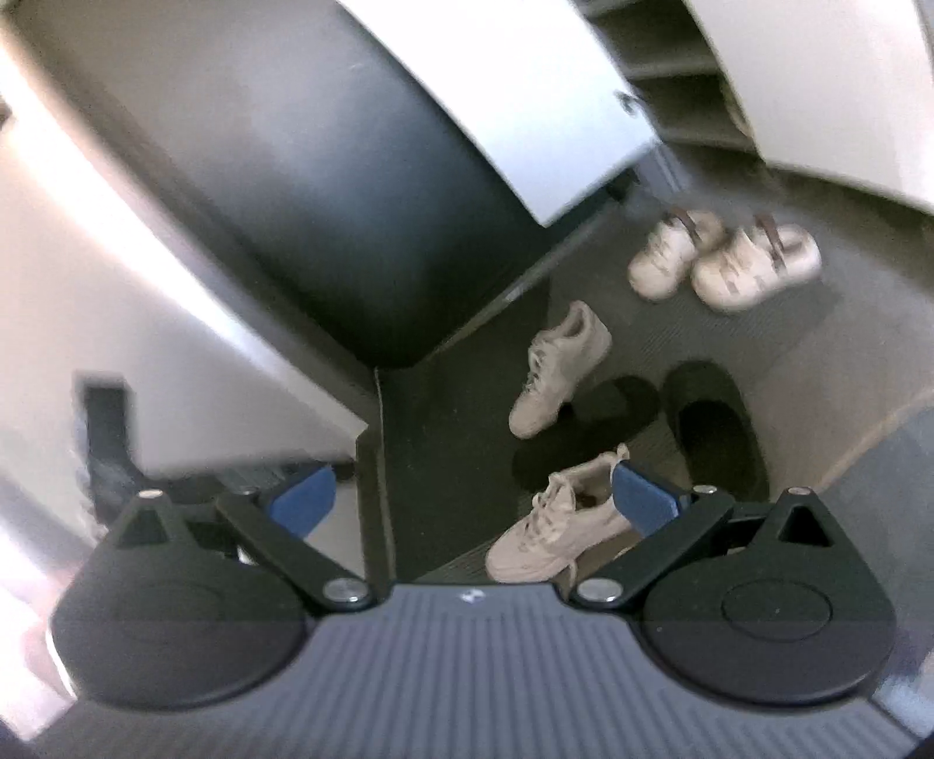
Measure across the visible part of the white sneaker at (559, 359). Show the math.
Physical size ≈ 26.5 cm
Edge pixels: (509, 425), (595, 315)
Apparent size = √((595 − 509)² + (425 − 315)²) = 140 px
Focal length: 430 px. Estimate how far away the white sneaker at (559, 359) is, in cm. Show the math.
Distance from the camera = focal length × physical size / apparent size = 430 × 26.5 / 140 = 81.4 cm
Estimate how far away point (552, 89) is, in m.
0.80
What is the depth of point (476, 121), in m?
0.82
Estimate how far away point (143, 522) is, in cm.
6.7
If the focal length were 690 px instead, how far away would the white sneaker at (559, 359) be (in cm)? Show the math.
Distance from the camera = focal length × physical size / apparent size = 690 × 26.5 / 140 = 130.6 cm
